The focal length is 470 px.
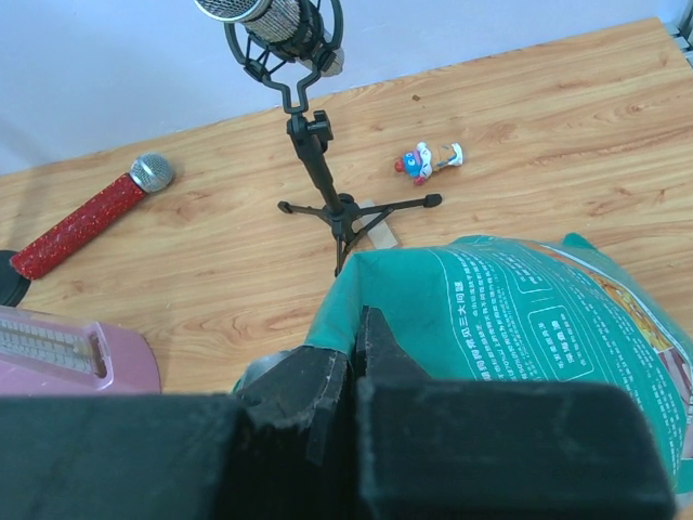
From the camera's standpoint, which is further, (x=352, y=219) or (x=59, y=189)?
(x=59, y=189)

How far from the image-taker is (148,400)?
0.117ft

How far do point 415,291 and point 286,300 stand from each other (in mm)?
392

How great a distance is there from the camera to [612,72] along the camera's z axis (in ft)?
1.863

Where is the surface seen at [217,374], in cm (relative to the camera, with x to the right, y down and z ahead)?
(-13.8, 12.3, 51.1)

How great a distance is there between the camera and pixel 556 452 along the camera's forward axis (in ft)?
0.100

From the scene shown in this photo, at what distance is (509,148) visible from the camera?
55.1 centimetres

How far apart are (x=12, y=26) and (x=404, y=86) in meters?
0.484

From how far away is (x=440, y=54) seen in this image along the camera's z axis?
0.633 m

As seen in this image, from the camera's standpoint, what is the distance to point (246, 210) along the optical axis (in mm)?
611

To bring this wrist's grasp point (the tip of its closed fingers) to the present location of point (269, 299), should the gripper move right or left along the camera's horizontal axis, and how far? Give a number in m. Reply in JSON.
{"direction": "left", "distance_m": 0.091}

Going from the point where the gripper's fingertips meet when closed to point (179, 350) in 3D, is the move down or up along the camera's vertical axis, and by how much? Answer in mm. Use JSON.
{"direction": "down", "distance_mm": 85}

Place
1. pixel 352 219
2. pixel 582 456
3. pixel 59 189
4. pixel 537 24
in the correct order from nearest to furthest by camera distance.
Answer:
pixel 582 456 < pixel 352 219 < pixel 537 24 < pixel 59 189

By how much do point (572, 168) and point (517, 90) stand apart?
144mm

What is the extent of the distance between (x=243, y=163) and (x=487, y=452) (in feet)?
2.160

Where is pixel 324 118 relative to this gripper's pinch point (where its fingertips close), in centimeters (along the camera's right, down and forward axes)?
(-2.1, -13.0, 22.4)

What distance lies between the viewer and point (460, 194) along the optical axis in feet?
1.769

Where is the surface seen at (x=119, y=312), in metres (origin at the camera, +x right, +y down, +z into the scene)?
(-0.276, 0.064, 0.585)

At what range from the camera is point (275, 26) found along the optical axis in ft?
1.071

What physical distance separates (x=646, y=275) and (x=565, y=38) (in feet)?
1.201

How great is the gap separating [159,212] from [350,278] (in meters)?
0.570

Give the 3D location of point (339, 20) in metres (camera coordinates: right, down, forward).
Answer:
(-0.005, -0.185, 0.357)

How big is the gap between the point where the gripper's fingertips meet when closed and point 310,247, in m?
0.412

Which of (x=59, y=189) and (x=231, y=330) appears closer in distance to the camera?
(x=231, y=330)

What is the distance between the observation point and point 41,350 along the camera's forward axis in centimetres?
42.8

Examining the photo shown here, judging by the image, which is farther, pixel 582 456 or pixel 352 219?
pixel 352 219

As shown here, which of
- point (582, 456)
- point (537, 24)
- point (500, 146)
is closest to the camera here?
point (582, 456)
